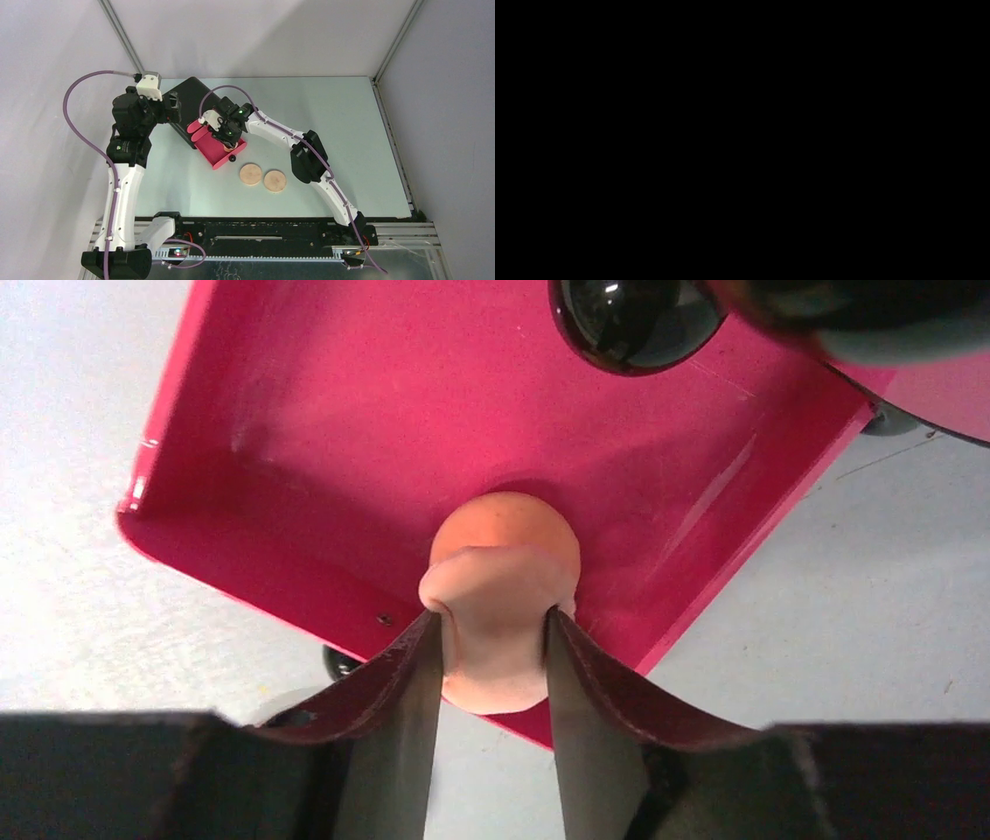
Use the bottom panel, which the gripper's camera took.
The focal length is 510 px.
extra depth of the spot at (486, 479) over the peach soft round at (495, 613) ... 36 millimeters.
distance the glossy dark round at (632, 320) to the peach soft round at (495, 613) ... 86 millimeters.
the open pink drawer at (351, 456) camera distance ... 174 millimeters.
the glossy dark round at (632, 320) or the spot at (953, 603) nearer camera ... The glossy dark round at (632, 320).
range to the spot at (825, 661) ... 221 millimeters.
distance from camera to the spot at (650, 718) ... 71 millimeters.
the spot at (610, 338) camera distance ... 82 millimeters.
